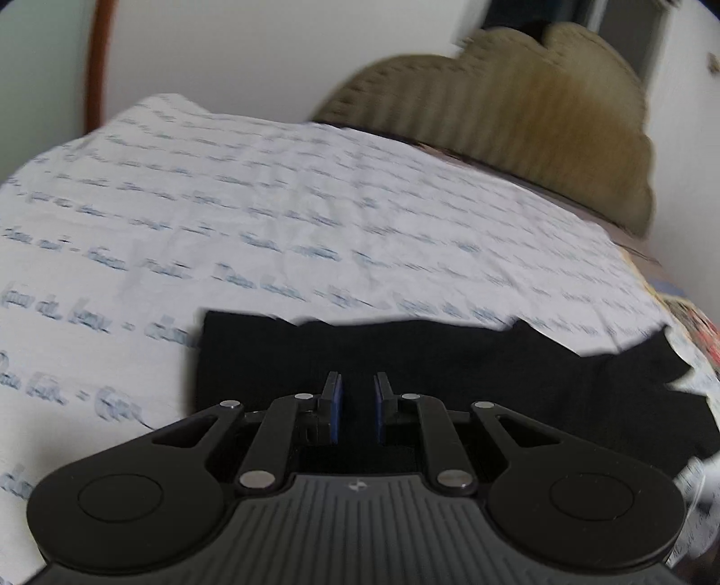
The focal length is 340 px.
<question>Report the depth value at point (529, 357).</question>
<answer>around 10.9 in</answer>
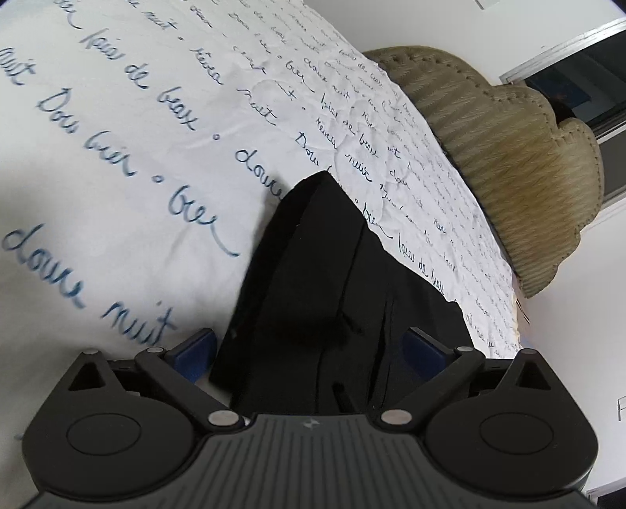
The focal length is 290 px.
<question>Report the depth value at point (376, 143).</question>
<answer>around 15.3 in</answer>
